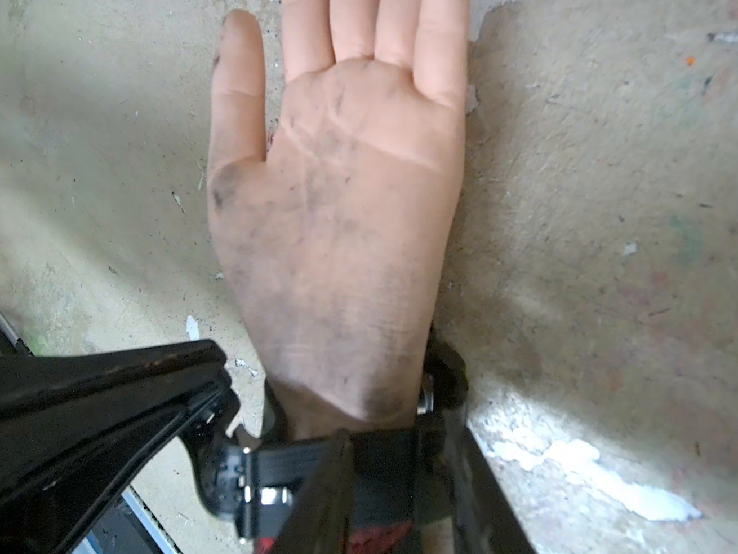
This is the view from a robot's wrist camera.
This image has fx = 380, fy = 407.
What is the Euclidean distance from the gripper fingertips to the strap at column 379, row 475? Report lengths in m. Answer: ~0.011m
